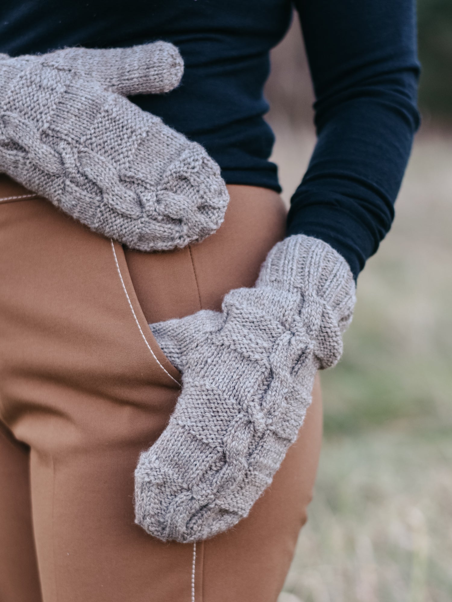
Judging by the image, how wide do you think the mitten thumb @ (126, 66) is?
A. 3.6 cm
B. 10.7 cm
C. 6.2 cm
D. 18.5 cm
A
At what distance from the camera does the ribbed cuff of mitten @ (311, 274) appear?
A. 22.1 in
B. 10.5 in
A
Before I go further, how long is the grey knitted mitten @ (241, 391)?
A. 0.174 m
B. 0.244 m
B
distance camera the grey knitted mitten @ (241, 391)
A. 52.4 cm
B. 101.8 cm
A
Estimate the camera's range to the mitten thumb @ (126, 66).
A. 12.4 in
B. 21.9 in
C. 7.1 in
B
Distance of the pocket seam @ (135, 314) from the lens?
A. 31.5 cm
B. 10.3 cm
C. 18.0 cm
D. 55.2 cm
D
